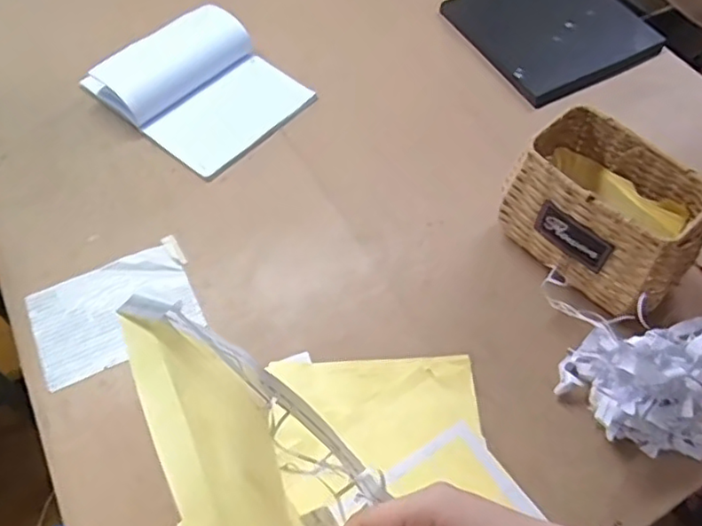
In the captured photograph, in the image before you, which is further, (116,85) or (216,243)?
(116,85)

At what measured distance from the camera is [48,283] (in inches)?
34.48

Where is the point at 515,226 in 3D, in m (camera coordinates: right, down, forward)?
(0.235, -0.052, 0.874)

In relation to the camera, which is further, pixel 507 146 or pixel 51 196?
pixel 507 146

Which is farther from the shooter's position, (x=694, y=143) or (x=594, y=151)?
(x=694, y=143)

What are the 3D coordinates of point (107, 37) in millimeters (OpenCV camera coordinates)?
(-442, -412, 1155)

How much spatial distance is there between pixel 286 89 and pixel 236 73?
0.287 ft

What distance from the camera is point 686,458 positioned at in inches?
28.40

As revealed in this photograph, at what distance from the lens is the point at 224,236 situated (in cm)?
92.2

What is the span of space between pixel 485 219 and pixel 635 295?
0.25 meters

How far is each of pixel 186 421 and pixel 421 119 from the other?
87.1cm

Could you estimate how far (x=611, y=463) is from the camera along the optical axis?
721 millimetres

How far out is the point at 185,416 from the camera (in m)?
0.29

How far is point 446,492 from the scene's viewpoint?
1.059 feet

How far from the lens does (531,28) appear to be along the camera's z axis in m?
1.17

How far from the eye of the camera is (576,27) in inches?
45.53

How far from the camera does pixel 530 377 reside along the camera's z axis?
791 mm

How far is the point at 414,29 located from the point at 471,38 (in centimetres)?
12.2

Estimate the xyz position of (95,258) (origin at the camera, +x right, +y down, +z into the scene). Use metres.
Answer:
(-0.355, -0.007, 0.897)

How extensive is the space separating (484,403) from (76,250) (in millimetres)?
597

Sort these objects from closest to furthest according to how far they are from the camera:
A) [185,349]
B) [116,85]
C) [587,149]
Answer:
[185,349] → [587,149] → [116,85]

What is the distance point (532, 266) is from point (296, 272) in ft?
1.11

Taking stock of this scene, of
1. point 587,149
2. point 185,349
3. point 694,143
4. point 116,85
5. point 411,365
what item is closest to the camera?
point 185,349
